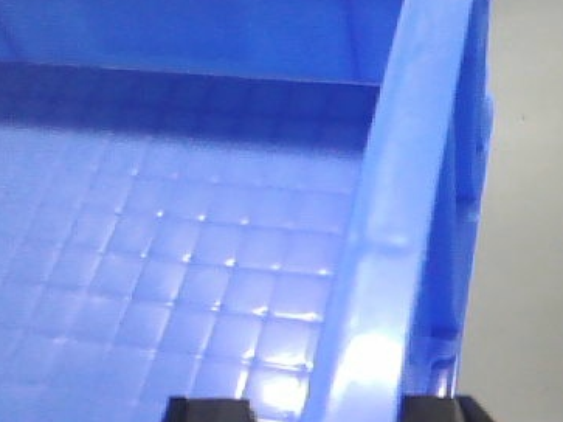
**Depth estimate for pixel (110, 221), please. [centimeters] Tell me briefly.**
Measured from the camera, pixel (110, 221) is 36.1 cm away.

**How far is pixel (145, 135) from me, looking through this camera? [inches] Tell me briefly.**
Pixel (145, 135) sits 15.3 in from the camera.

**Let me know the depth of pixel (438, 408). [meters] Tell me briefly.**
The range from the camera to pixel (438, 408) is 0.113 m.

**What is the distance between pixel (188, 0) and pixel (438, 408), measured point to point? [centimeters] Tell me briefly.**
Between pixel (188, 0) and pixel (438, 408), the distance is 28.7 cm.

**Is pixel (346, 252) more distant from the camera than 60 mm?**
yep

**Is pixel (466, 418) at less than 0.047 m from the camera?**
nope

